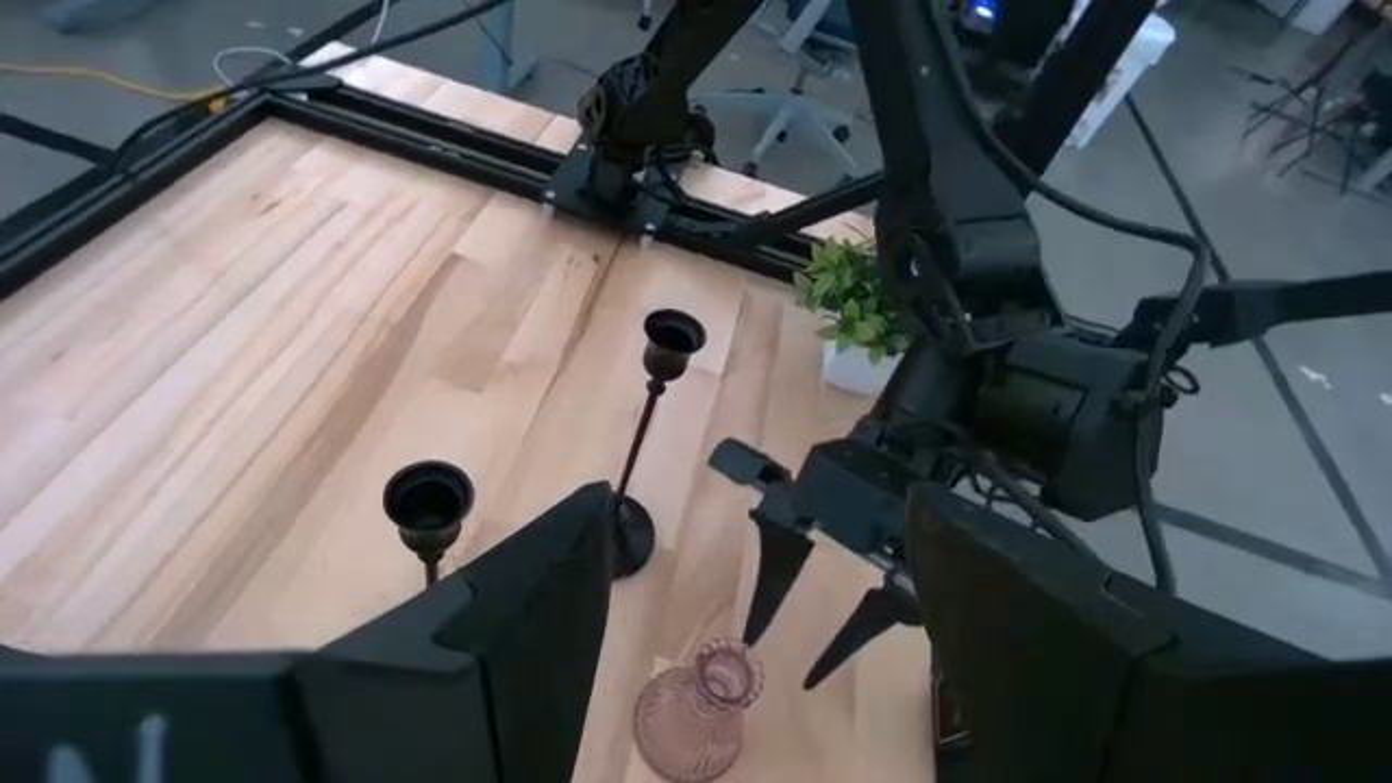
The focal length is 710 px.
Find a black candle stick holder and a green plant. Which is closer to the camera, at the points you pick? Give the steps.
Black candle stick holder: pixel (427, 496), depth ≈ 27.5 cm
Green plant: pixel (838, 286), depth ≈ 59.0 cm
Comparison: 27.5 < 59.0
Closer: black candle stick holder
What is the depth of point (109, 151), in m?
1.903
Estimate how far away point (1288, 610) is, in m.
1.871
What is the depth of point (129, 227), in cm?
58.7
